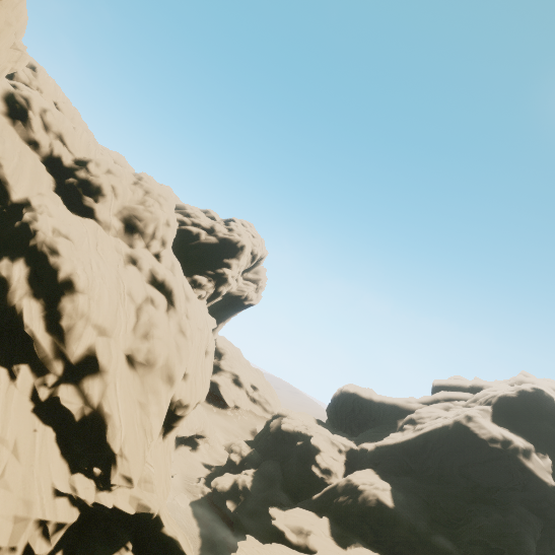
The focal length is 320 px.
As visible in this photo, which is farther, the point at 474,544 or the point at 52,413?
the point at 474,544

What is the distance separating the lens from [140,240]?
32797 millimetres

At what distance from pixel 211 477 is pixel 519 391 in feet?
201

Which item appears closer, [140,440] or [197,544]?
[140,440]

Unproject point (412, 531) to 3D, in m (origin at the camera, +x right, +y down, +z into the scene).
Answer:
(18.33, 34.87, 46.58)

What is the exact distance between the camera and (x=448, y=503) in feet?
167

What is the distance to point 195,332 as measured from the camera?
30.9m

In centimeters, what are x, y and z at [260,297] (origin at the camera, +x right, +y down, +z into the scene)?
(-383, 403, 6623)

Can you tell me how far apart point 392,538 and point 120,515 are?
1671 inches

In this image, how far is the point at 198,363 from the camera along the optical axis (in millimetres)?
32400

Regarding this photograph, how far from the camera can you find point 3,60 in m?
13.2

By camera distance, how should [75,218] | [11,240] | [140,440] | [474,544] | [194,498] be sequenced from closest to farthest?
[140,440]
[11,240]
[75,218]
[474,544]
[194,498]

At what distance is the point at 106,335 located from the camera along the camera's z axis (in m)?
23.4

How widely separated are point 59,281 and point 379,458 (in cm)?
5906

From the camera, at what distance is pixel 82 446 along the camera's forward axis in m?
19.5

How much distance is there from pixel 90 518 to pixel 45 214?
841 inches

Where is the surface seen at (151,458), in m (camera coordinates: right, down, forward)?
(-9.03, 12.78, 22.80)

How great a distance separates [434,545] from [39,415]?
170ft

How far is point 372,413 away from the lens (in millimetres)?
79973

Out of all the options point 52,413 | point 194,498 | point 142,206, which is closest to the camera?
point 52,413

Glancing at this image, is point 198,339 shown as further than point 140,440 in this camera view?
Yes

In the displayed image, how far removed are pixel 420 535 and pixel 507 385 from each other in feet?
147

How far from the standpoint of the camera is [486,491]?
2001 inches
